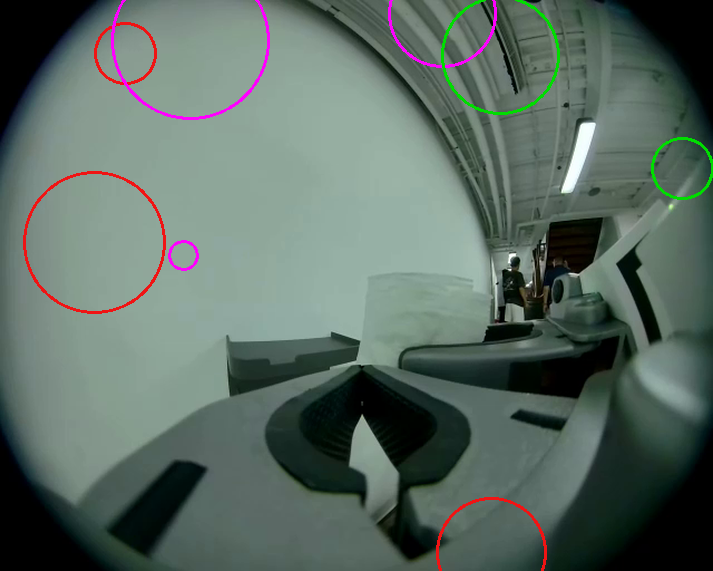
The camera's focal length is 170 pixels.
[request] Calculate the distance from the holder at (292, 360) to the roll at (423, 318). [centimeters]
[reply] 13.5 cm.
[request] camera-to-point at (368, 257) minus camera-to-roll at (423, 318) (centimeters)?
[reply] 29.7 cm.
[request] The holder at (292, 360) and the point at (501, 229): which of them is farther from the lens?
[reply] The point at (501, 229).
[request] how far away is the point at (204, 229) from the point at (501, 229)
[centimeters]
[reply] 382.3 cm.
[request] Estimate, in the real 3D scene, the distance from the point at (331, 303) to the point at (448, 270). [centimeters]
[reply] 76.3 cm.
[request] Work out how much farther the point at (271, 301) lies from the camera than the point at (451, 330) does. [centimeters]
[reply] 14.4 cm.
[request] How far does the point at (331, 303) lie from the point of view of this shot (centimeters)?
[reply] 31.3 cm.
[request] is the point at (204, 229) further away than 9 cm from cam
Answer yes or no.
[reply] Yes.
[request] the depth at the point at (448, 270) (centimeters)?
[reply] 84.1 cm.
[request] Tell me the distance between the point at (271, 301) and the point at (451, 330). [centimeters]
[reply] 23.5 cm.
